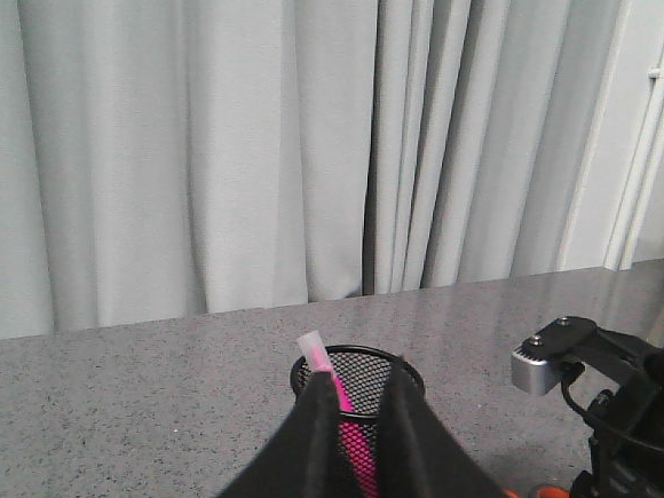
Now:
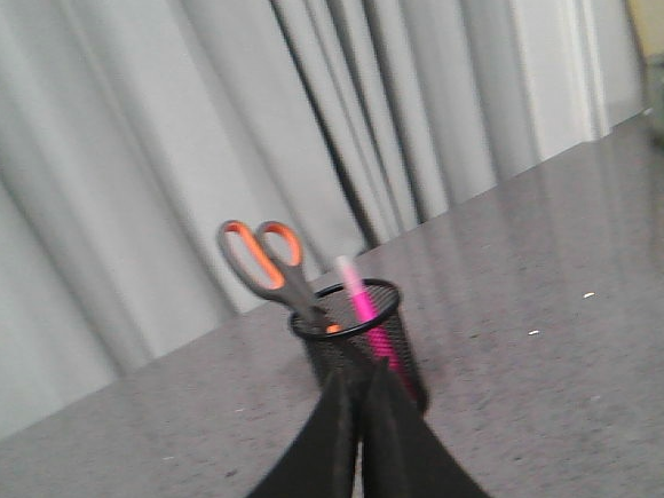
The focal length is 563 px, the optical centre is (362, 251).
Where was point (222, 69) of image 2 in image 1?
[296, 58]
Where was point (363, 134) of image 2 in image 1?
[404, 178]
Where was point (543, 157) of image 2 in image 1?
[559, 267]
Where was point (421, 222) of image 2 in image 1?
[421, 286]
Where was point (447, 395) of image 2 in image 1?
out of view
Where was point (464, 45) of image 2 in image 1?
[533, 132]
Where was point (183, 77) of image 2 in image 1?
[256, 50]
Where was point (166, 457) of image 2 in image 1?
[73, 457]
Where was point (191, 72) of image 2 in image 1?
[266, 49]
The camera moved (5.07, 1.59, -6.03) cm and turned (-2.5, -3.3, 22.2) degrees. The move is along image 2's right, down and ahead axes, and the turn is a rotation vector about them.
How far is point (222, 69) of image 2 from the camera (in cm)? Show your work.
In image 1: (296, 58)
Lens distortion: small
With the camera's turn undone = (296, 58) rotated by (2.5, 3.3, -22.2) degrees = (254, 66)
Disparity in x = 254 - 222 = 32 px
Pixels from centre = 254 - 362 = -108 px
Depth = (focal length × move right - pixels from centre × move ahead) / disparity = (563 × 5.07 - (-108) × (-6.03)) / 32 = (2854.41 - 651.24) / 32 = 2203.17 / 32 = 68.8 cm
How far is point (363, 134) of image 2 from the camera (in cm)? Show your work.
In image 1: (404, 178)
Lens distortion: small
With the camera's turn undone = (404, 178) rotated by (2.5, 3.3, -22.2) degrees = (401, 136)
Disparity in x = 401 - 363 = 38 px
Pixels from centre = 401 - 362 = 39 px
Depth = (focal length × move right - pixels from centre × move ahead) / disparity = (563 × 5.07 - 39 × (-6.03)) / 38 = (2854.41 - (-235.17)) / 38 = 3089.58 / 38 = 81.3 cm
